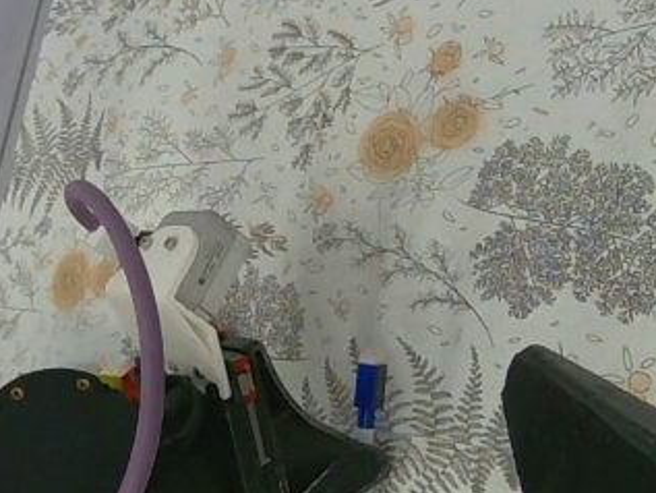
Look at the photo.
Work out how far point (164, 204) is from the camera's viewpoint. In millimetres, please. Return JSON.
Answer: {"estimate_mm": 607}
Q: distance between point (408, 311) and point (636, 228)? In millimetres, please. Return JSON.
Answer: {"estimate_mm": 121}
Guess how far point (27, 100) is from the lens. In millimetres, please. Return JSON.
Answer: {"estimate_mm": 745}
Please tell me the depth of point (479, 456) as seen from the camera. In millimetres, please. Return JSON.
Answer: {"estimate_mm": 434}
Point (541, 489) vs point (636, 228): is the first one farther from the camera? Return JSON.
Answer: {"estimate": false}
